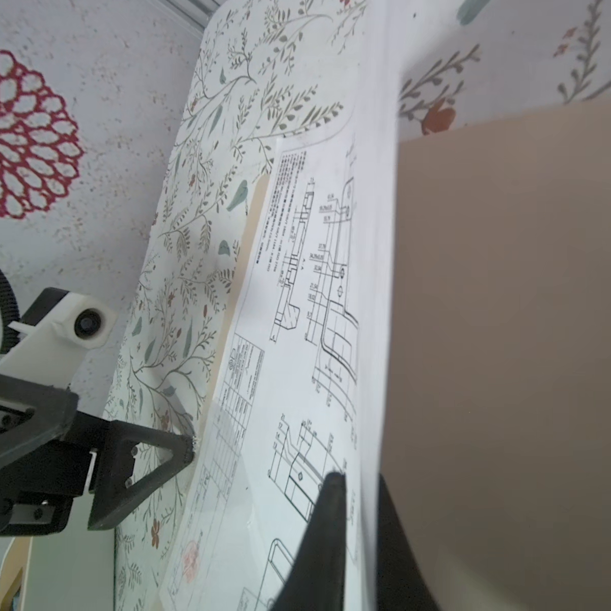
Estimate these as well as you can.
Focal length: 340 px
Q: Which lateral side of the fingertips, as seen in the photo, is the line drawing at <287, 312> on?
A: left
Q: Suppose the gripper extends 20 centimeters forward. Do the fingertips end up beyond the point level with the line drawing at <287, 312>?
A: Yes
